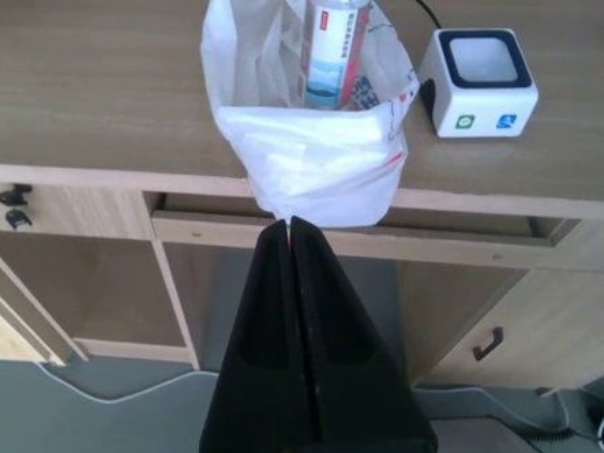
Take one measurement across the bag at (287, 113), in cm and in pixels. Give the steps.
Physical span ≈ 16.2 cm
Endpoints: (213, 113), (405, 113)
Span in the image = 405 − 213 = 192 px
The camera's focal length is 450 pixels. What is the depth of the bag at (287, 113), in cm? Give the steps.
Distance = focal length × physical span / span in the image = 450 × 16.2 / 192 = 38.0 cm
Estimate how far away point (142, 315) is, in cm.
97.0
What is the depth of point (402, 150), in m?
0.394
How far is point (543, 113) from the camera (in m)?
0.502
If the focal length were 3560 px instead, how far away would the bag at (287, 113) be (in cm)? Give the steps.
Distance = focal length × physical span / span in the image = 3560 × 16.2 / 192 = 300.4 cm
